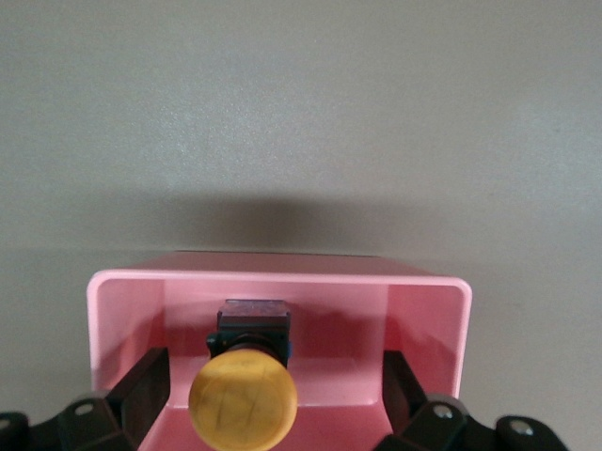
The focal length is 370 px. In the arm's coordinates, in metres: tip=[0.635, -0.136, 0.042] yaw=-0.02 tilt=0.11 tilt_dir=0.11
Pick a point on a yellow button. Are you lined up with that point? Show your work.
Yellow button: pixel (243, 394)
Spot straight below the gripper: (279, 359)
Offset right in the picture ~ -0.014 m
Offset up in the picture ~ 0.007 m (measured parallel to the ground, though from here the point appears below the landing spot)
Picture right, in the arm's axes = (cos(yaw), sin(yaw)) = (cos(-0.02), sin(-0.02)) = (1.000, -0.020)
Picture up, in the arm's axes = (-sin(yaw), cos(yaw)) = (0.020, 1.000)
Move = offset right * picture right + offset up * picture up = -0.014 * (1.000, -0.020) + 0.007 * (0.020, 1.000) = (-0.014, 0.007) m
New position = tip + move = (0.635, -0.136) + (-0.014, 0.007) = (0.621, -0.129) m
Distance to move = sqrt((-0.014)**2 + 0.007**2) = 0.016 m
Lined up (within 0.02 m)? 0.016 < 0.02, so yes
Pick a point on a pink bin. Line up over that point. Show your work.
Pink bin: pixel (358, 307)
Spot straight below the gripper: (279, 359)
Offset right in the picture ~ 0.050 m
Offset up in the picture ~ 0.006 m
Picture right, in the arm's axes = (cos(yaw), sin(yaw)) = (cos(-0.02), sin(-0.02)) = (1.000, -0.020)
Picture up, in the arm's axes = (-sin(yaw), cos(yaw)) = (0.020, 1.000)
Move = offset right * picture right + offset up * picture up = 0.050 * (1.000, -0.020) + 0.006 * (0.020, 1.000) = (0.050, 0.005) m
New position = tip + move = (0.635, -0.136) + (0.050, 0.005) = (0.685, -0.131) m
Distance to move = sqrt(0.050**2 + 0.005**2) = 0.050 m
Lined up before moving (within 0.02 m)? 0.050 >= 0.02, so no
